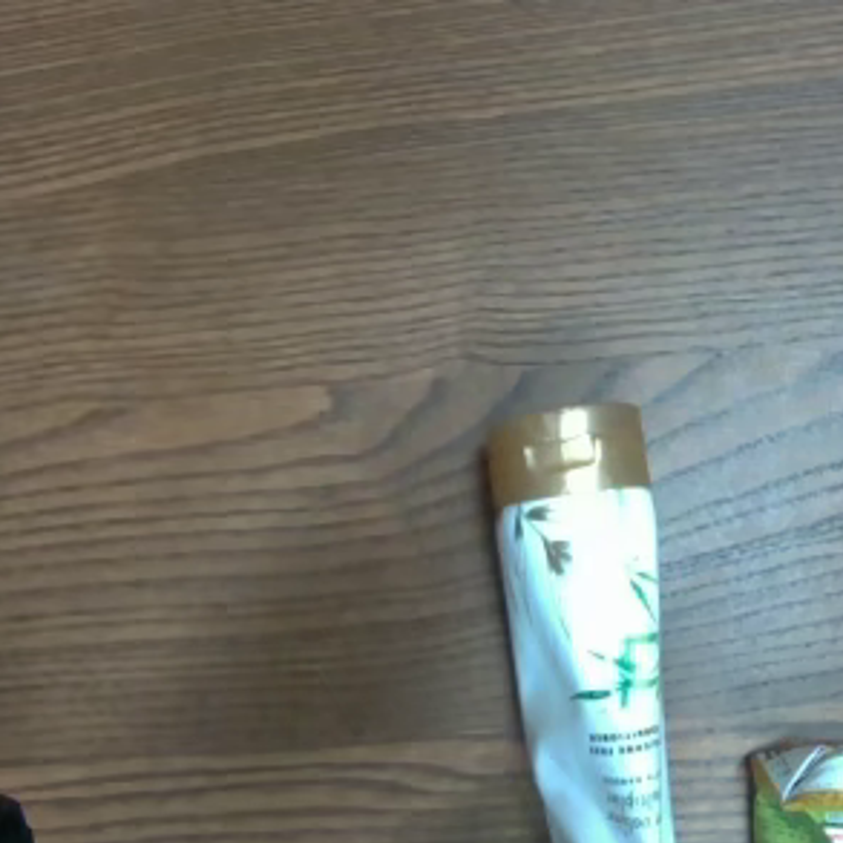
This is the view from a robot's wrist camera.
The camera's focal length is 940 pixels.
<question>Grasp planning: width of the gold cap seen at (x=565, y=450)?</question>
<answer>0.025 meters.</answer>
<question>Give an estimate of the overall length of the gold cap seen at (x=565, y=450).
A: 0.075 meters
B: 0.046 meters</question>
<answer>B</answer>
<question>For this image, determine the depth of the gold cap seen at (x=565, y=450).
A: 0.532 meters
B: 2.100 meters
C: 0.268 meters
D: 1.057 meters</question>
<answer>C</answer>
